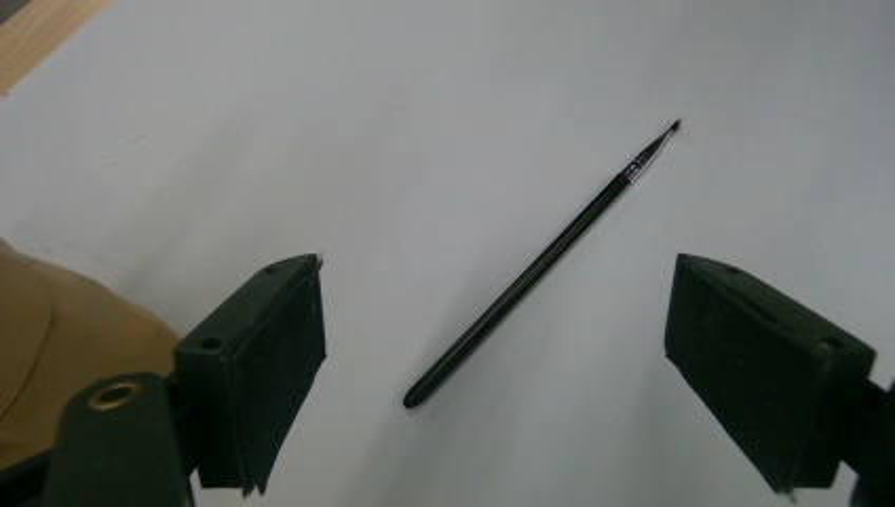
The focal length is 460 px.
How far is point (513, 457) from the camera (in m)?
0.140
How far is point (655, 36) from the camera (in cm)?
19.5
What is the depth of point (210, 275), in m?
0.178
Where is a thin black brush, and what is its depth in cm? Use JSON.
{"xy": [543, 258], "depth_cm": 16.0}
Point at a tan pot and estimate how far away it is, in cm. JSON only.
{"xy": [41, 339], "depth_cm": 11.0}
